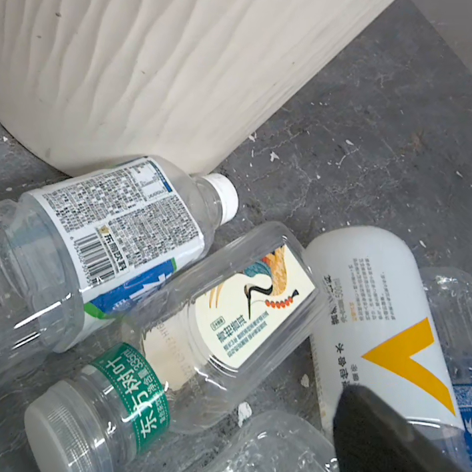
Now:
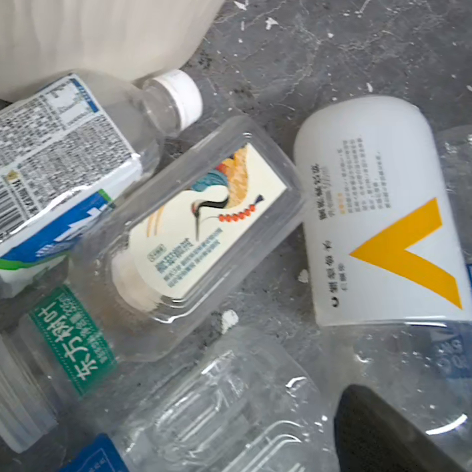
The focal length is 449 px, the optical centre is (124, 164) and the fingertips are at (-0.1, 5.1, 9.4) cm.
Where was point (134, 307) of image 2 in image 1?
[196, 370]
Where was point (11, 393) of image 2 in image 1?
[80, 437]
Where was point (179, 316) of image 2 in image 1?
[234, 386]
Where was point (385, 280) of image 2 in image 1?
[393, 382]
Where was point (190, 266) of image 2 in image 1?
[244, 340]
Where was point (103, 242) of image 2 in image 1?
[166, 308]
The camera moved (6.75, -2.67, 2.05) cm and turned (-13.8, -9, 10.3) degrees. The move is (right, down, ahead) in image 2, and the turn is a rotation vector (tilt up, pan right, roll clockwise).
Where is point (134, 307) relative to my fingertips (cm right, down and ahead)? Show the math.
Same point in image 1: (196, 370)
Lens distortion: small
With the camera's turn undone = (196, 370) rotated by (13.8, 9, -10.3) degrees = (288, 235)
Shift in x = 288 - 134 = 154 px
Pixels from centre = 288 - 124 = 164 px
Depth = (focal length · move right - pixels from centre · move ahead) / shift = (449 · 6.75 - 164 · 2.05) / 154 = (3030.75 - 336.2) / 154 = 2694.55 / 154 = 17.5 cm
Right of the camera ≈ 0.4 cm
Down from the camera ≈ 5.2 cm
Offset = (right, down, depth) - fingertips = (0.4, 5.2, 17.5) - (-0.1, 5.1, 9.4) = (0.5, 0.1, 8.1) cm
Between the fingers? no
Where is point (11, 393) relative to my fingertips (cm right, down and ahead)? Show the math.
Same point in image 1: (80, 437)
Lens distortion: small
With the camera's turn undone = (80, 437) rotated by (13.8, 9, -10.3) degrees = (187, 304)
Shift in x = 187 - 11 = 176 px
Pixels from centre = 187 - 124 = 63 px
Depth = (focal length · move right - pixels from centre · move ahead) / shift = (449 · 6.75 - 63 · 2.05) / 176 = (3030.75 - 129.15) / 176 = 2901.6 / 176 = 16.5 cm
Right of the camera ≈ -4.2 cm
Down from the camera ≈ 7.9 cm
Offset = (right, down, depth) - fingertips = (-4.2, 7.9, 16.5) - (-0.1, 5.1, 9.4) = (-4.1, 2.8, 7.1) cm
Between the fingers? no
